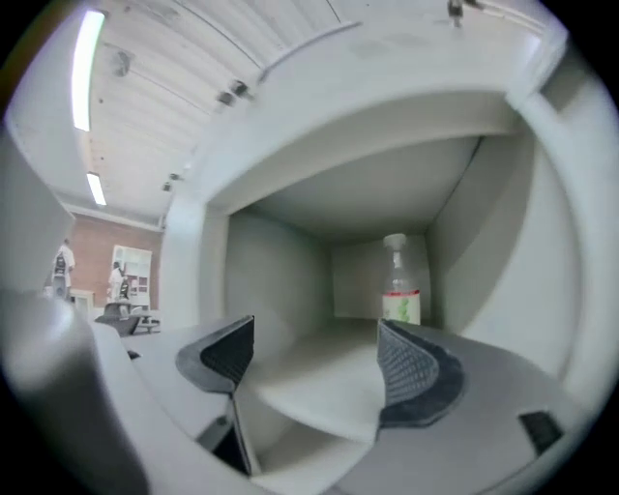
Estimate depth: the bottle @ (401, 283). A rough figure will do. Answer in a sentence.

The bottle @ (401, 283) is at a depth of 8 inches.

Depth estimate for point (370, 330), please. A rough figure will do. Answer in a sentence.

The estimated depth of point (370, 330) from the camera is 12 inches.

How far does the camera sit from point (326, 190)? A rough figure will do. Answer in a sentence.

The estimated depth of point (326, 190) from the camera is 7 inches.

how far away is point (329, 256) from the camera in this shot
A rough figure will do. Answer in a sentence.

From the lens, point (329, 256) is about 18 inches away.

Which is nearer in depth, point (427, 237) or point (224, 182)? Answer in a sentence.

For point (427, 237) versus point (224, 182), closer to the camera is point (224, 182).

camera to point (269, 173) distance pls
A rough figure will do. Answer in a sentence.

Judging by eye, point (269, 173) is 4 inches from the camera.

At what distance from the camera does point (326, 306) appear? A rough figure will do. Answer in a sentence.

Relative to the camera, point (326, 306) sits at a depth of 16 inches.

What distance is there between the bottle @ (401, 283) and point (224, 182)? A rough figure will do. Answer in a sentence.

The 3D distance between the bottle @ (401, 283) and point (224, 182) comes to 10 inches.

